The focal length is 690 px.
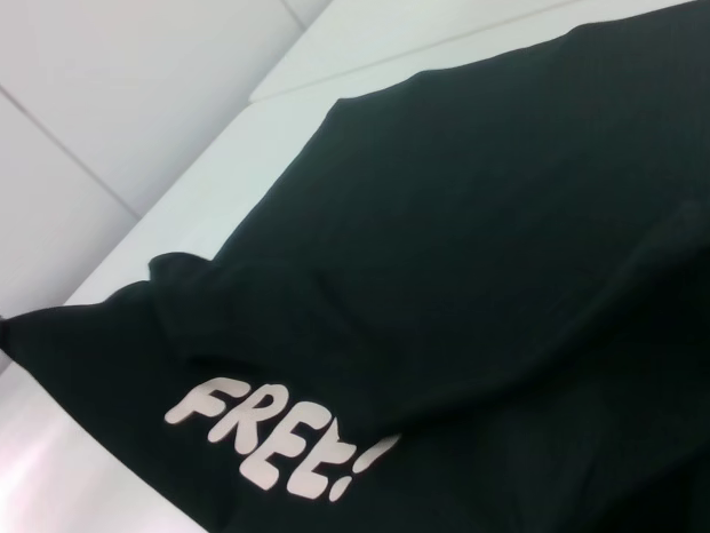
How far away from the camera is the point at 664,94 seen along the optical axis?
39.4 centimetres

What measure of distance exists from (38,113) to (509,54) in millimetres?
613

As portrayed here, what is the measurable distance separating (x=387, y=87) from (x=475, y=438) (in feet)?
1.49

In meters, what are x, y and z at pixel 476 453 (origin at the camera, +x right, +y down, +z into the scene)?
(0.051, 0.078, 0.290)

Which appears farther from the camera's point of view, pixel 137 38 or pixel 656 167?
pixel 137 38

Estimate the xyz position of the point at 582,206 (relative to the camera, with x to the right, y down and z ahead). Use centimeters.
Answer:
(12.2, -3.2, 37.1)

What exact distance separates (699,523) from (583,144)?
9.74 inches

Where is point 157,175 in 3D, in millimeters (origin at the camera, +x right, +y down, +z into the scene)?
(-276, -127, 978)

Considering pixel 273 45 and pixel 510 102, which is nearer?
pixel 510 102

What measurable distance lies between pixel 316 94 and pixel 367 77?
0.09m

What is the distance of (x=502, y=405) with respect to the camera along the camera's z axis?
0.30 m

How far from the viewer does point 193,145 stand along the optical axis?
3.294 ft

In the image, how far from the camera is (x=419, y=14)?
30.55 inches

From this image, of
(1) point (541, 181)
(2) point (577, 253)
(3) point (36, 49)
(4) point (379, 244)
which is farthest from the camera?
(3) point (36, 49)

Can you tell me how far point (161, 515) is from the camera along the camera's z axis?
1.328 feet

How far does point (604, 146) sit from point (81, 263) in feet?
2.43

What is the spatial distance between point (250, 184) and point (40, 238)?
340 millimetres

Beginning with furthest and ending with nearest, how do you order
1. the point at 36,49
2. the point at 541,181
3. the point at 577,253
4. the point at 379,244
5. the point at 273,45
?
the point at 273,45 > the point at 36,49 > the point at 379,244 > the point at 541,181 > the point at 577,253

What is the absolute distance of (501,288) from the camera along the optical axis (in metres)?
0.36

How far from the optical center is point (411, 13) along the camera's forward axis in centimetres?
79.8

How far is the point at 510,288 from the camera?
1.179 ft

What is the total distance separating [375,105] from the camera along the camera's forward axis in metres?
0.65
